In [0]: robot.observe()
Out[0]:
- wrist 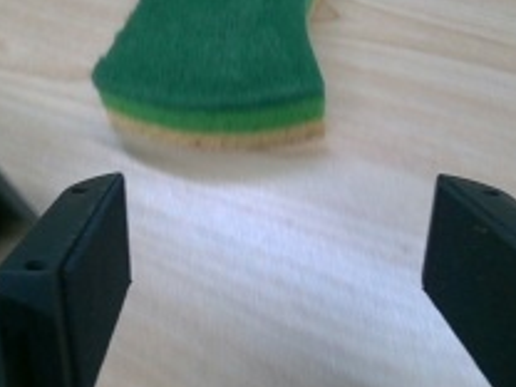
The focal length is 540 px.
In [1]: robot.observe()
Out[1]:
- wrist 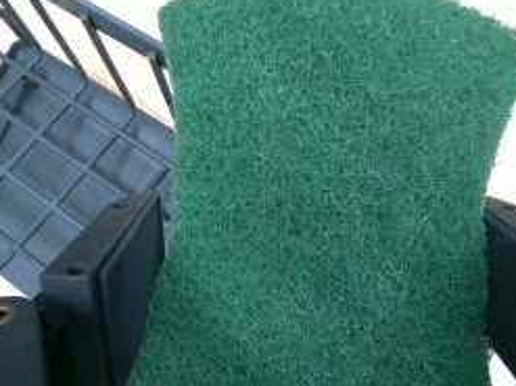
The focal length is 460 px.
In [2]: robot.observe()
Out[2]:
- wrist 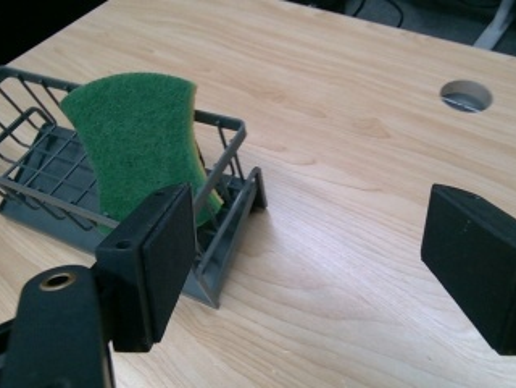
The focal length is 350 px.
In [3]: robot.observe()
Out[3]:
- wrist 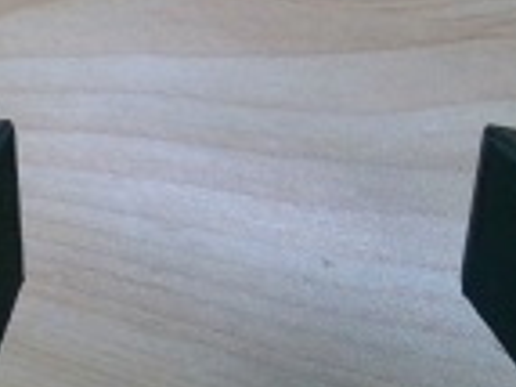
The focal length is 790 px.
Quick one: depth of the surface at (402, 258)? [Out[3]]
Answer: Approx. 15.2 cm.
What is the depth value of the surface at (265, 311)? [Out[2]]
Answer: Approx. 25.4 cm.
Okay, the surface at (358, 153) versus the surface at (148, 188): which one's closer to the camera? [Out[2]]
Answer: The surface at (148, 188).
